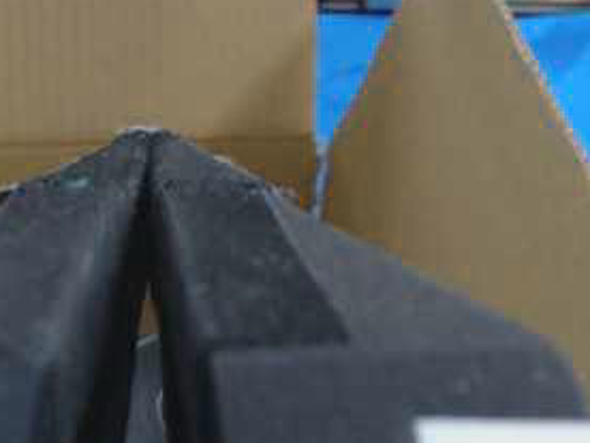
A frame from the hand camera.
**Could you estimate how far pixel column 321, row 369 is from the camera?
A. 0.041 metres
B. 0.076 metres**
B

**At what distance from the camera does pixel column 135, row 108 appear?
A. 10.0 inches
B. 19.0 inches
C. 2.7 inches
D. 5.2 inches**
B

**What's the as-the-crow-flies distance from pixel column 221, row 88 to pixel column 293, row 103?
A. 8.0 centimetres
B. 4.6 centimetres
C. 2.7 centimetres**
C

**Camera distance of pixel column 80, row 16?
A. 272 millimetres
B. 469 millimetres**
B

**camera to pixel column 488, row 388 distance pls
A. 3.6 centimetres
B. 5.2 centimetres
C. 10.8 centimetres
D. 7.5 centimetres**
D

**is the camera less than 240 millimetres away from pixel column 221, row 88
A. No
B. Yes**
A

